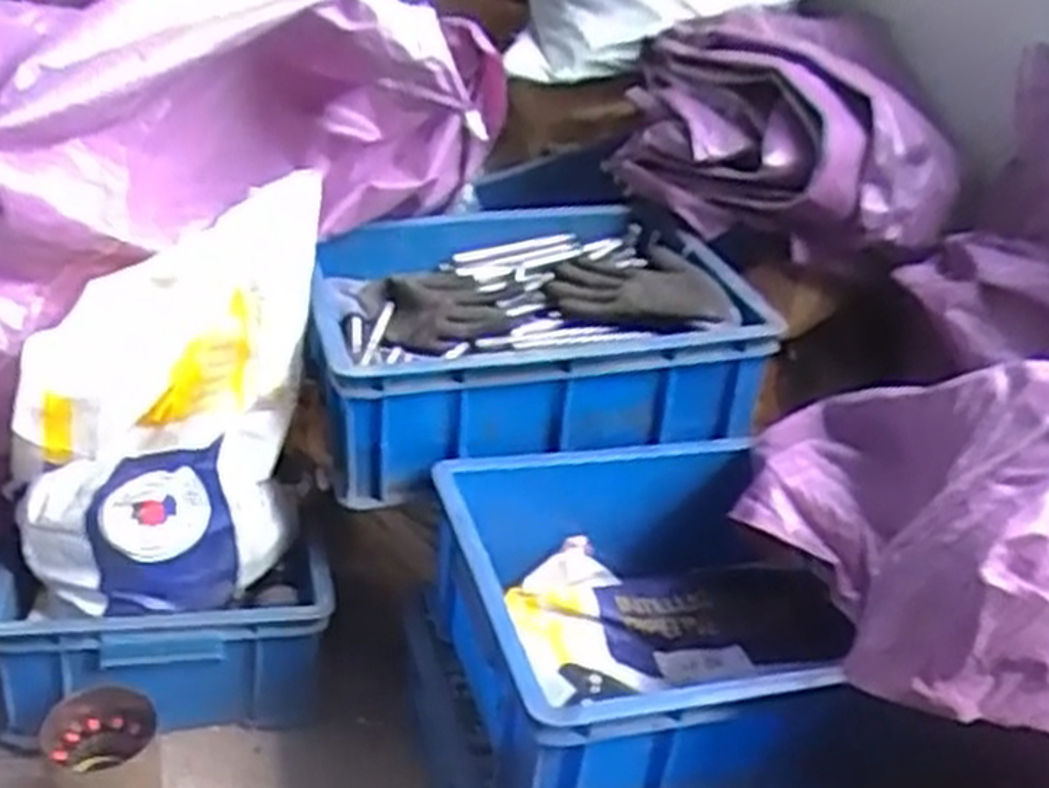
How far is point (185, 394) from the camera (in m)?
0.866
